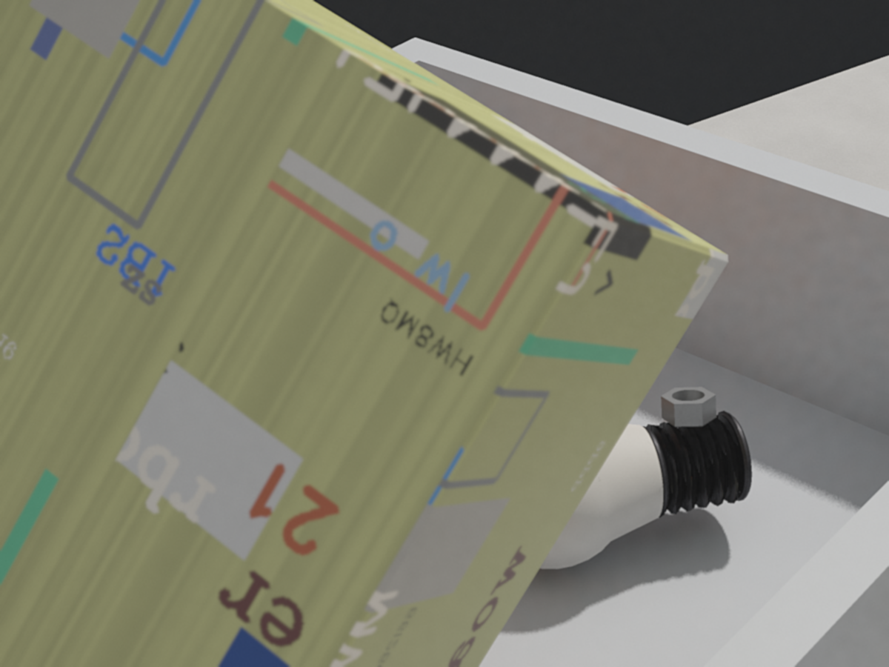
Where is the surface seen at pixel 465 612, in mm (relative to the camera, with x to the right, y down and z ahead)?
(3, 40, 242)

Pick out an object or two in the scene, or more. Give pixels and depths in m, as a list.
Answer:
- nut (688, 407): 0.454 m

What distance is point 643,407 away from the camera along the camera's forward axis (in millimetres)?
523

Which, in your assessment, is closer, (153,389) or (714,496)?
(153,389)

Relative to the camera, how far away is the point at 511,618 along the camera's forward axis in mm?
445

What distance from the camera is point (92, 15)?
227 mm

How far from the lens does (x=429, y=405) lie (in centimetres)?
20.5

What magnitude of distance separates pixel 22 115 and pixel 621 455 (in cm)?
24.7

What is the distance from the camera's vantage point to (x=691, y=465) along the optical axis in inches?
17.81

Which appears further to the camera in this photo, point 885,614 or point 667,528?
point 667,528

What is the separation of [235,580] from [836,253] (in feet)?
1.033

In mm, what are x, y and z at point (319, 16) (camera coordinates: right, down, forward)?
(-19, -47, 250)

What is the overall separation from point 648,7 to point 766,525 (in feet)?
1.862

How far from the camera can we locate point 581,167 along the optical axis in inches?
10.07

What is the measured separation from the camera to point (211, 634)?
216 millimetres

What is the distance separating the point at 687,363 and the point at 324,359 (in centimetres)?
34.4

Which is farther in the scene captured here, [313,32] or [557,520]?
[557,520]

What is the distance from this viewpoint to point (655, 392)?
0.529 metres
